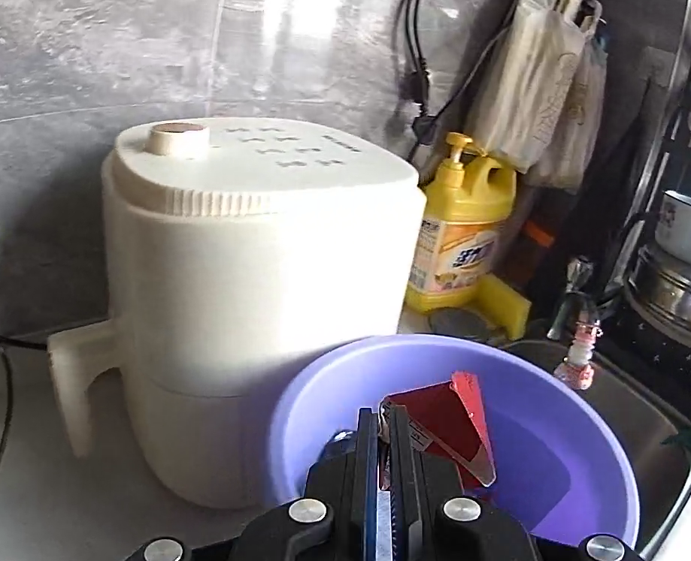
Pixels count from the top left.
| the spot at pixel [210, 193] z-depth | 0.21 metres |
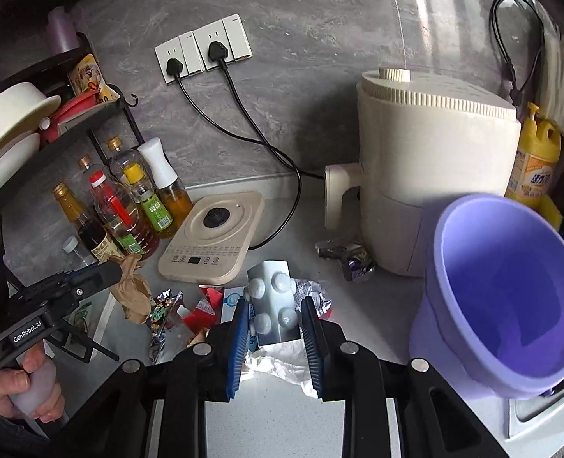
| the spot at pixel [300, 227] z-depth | 0.44 metres |
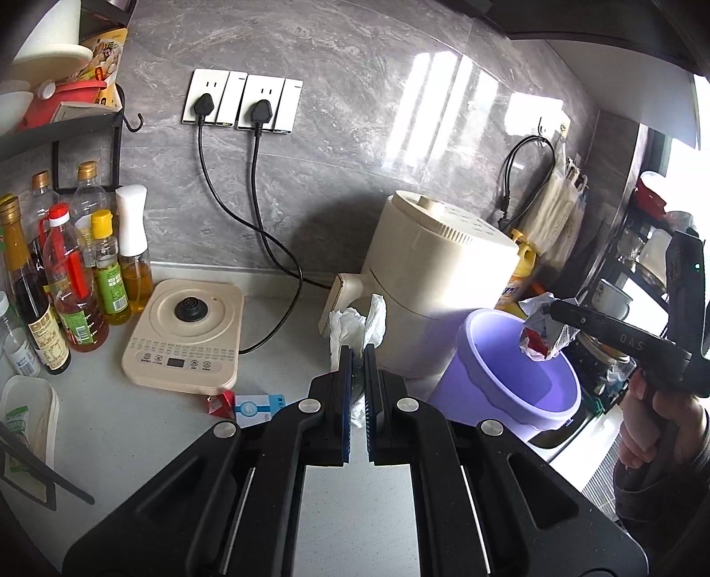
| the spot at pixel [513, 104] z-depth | 0.43 metres |
